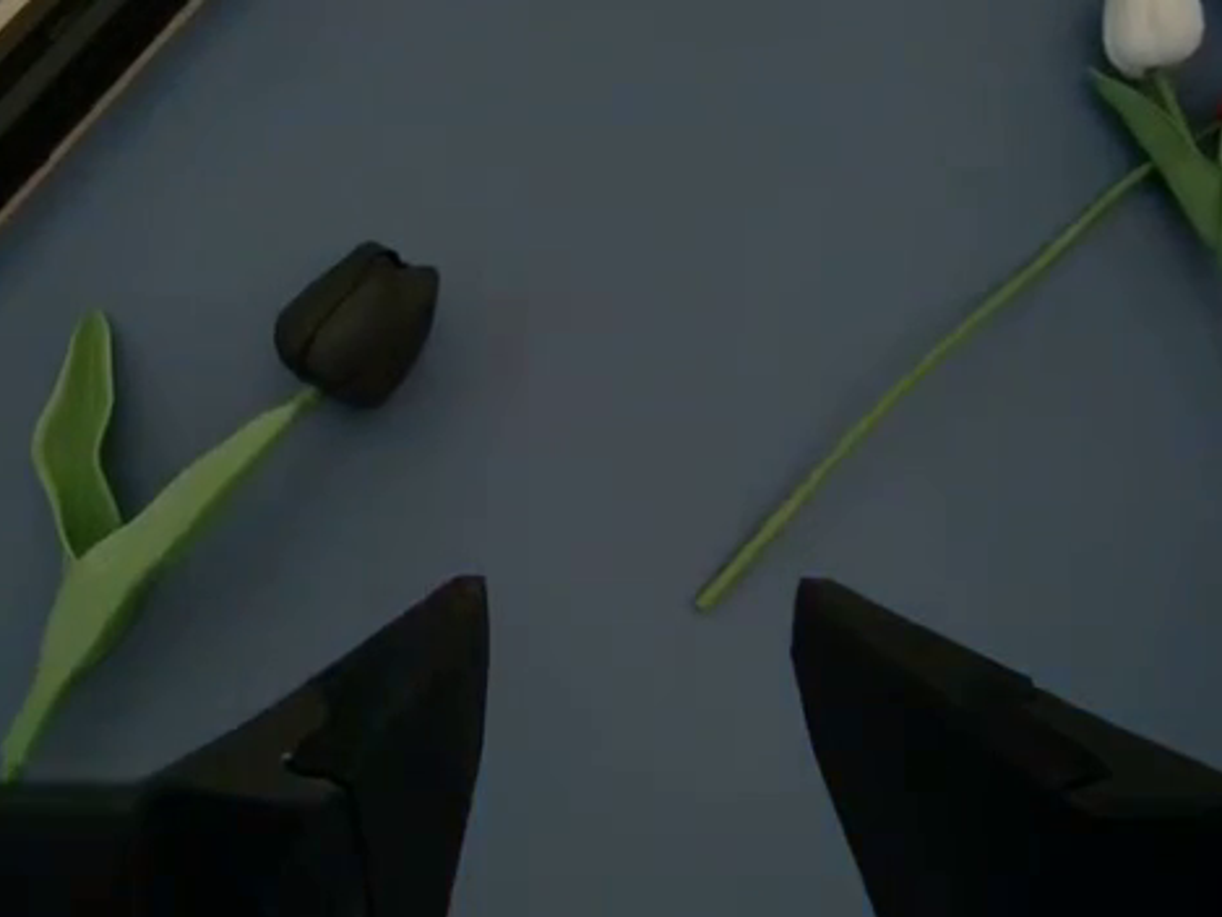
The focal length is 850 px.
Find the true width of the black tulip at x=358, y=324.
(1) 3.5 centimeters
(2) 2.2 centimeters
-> 1
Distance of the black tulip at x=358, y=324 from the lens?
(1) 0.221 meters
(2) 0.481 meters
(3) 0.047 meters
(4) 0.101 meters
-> 1
